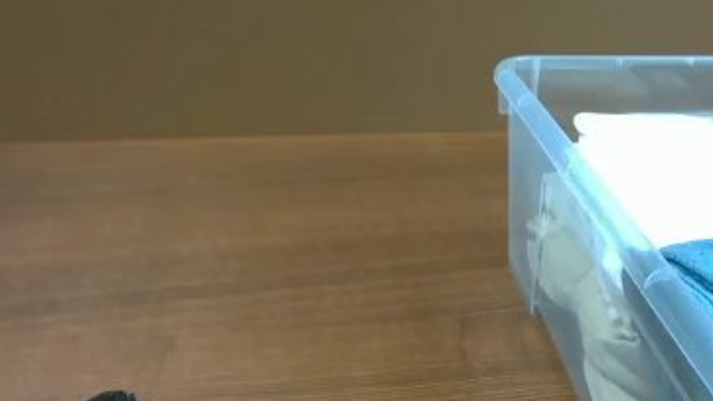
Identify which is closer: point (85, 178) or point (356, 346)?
point (356, 346)

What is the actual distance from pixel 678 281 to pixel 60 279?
38.1 cm

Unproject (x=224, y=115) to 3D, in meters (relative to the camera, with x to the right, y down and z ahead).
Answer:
(-0.119, -0.079, 0.620)

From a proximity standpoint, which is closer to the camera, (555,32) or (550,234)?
(550,234)

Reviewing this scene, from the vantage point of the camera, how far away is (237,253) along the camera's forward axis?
461mm

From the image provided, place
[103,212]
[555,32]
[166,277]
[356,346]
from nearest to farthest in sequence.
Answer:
[356,346] < [166,277] < [103,212] < [555,32]

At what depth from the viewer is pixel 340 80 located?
1.980 feet

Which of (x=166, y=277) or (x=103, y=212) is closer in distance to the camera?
(x=166, y=277)

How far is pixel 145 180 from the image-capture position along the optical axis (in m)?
0.561

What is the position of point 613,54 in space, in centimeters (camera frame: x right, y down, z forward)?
(24.9, -14.2, 59.2)

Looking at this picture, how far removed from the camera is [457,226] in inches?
18.95

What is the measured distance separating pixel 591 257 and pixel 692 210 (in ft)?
0.248

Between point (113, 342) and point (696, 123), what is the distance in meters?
0.364

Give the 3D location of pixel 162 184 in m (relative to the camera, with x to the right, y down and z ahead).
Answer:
(-0.154, -0.013, 0.553)

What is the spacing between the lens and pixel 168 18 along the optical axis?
0.575 meters

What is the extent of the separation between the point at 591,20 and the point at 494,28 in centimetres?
9.3

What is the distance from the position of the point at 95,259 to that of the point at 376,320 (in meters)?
0.201

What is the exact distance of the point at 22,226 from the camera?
504mm

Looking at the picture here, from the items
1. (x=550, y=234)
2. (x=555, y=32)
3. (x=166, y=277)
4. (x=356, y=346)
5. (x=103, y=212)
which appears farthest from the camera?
(x=555, y=32)

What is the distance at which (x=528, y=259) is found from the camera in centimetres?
38.8

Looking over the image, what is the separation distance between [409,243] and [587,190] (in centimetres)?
21.5

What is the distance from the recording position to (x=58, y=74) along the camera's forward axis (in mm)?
600

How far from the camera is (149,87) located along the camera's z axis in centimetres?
60.7
